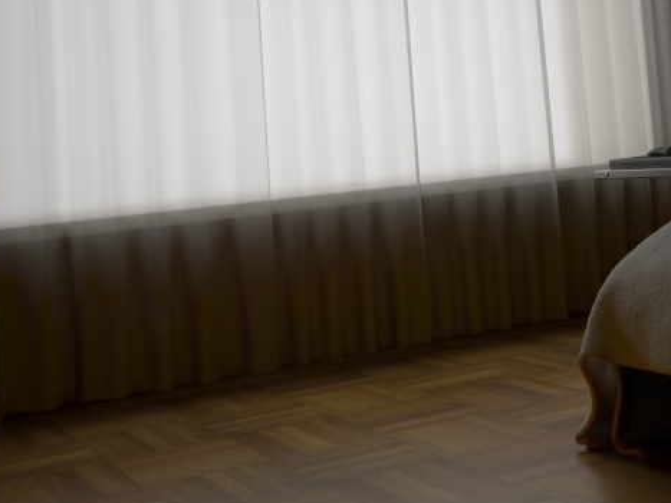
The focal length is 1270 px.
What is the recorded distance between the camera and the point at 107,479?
2.64m

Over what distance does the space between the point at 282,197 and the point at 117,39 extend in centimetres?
61

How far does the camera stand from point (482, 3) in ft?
11.9

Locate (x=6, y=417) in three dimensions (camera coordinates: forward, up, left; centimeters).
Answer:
(337, -40, 82)

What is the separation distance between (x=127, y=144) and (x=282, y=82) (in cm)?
45

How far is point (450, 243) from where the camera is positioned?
3.68 m

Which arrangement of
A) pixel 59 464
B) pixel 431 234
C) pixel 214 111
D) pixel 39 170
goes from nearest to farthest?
pixel 59 464 → pixel 39 170 → pixel 214 111 → pixel 431 234

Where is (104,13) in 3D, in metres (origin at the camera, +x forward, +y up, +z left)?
(3.17, 0.59, 0.58)

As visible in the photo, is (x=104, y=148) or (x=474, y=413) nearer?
(x=474, y=413)

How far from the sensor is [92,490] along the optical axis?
2.57 metres

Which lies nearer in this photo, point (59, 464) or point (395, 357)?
point (59, 464)

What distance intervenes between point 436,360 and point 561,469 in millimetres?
1209

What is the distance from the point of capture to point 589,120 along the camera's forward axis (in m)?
3.87

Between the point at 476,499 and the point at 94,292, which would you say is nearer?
the point at 476,499

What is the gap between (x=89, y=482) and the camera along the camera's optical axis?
2636mm

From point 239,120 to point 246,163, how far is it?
0.11 metres

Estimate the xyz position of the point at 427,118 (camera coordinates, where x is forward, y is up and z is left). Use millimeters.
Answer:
(3612, 377, -261)

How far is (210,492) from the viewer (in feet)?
8.10

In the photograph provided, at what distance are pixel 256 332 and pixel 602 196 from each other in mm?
1204

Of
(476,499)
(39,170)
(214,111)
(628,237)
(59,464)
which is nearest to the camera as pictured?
(476,499)

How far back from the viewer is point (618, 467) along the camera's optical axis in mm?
2334

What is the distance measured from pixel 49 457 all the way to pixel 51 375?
13.1 inches

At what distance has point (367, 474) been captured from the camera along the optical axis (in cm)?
247
